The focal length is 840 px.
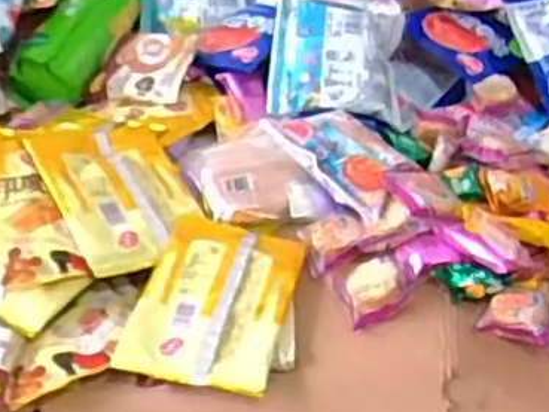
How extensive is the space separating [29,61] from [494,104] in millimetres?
427

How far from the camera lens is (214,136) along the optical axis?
0.80m

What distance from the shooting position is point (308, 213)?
2.345 feet

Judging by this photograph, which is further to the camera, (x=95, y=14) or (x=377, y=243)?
(x=95, y=14)

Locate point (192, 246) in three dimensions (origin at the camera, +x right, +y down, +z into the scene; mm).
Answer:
(-60, 31, 660)

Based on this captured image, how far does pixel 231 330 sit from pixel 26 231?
0.550ft

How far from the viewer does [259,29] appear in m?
0.83

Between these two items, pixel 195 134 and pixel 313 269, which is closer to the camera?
pixel 313 269

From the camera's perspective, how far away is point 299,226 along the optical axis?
0.69 metres

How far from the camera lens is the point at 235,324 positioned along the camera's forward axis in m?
0.61

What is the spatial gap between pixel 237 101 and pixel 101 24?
0.18 m

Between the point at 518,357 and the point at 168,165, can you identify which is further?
the point at 168,165

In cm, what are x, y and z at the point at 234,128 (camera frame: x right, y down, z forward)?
(-3.4, -6.9, 77.9)

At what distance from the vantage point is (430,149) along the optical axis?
719 mm

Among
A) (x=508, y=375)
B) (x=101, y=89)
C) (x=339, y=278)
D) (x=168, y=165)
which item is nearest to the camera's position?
(x=508, y=375)

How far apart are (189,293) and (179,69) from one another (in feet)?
0.88

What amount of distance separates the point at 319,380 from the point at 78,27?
0.46 metres

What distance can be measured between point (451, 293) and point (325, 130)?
16.7 cm

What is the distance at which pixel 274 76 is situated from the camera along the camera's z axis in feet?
2.58

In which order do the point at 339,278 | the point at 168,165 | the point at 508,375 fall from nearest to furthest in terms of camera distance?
the point at 508,375
the point at 339,278
the point at 168,165

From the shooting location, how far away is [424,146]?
72.1 cm

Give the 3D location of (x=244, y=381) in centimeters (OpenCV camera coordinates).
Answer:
(-1.9, 11.9, 57.4)

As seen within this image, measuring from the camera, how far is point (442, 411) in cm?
57.0
